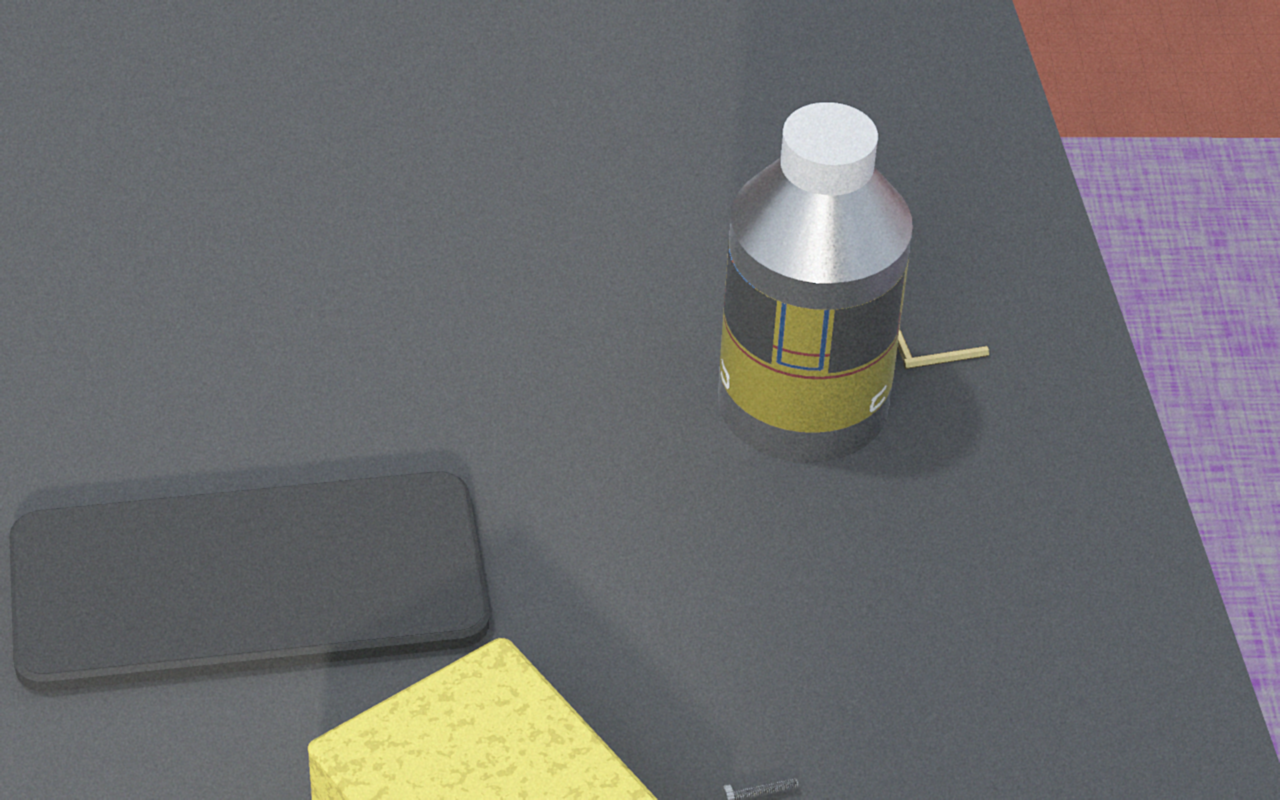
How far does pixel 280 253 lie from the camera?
1.120m

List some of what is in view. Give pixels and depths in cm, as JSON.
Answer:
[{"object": "bolt", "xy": [757, 790], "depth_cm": 95.4}]

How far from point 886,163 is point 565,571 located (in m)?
0.236

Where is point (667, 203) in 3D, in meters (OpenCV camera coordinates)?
(0.010, -0.072, 1.146)

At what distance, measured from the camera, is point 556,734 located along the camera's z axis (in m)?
0.925

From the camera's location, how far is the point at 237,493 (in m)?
1.028

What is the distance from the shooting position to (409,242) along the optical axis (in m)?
1.126

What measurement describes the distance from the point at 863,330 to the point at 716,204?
14.5 centimetres

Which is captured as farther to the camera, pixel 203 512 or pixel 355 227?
pixel 355 227

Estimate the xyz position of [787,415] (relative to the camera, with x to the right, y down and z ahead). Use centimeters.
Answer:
(4.9, 0.5, 104.2)

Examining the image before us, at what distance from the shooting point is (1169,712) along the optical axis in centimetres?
98.7

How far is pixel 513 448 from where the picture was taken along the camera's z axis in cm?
105.7

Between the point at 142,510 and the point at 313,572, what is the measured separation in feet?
0.207

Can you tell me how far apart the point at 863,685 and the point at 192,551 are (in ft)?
0.726

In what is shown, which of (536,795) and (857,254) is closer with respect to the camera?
(536,795)

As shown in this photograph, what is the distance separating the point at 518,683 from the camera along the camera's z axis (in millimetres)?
938

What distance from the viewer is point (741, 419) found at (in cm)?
105.7

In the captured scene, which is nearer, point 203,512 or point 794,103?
point 203,512
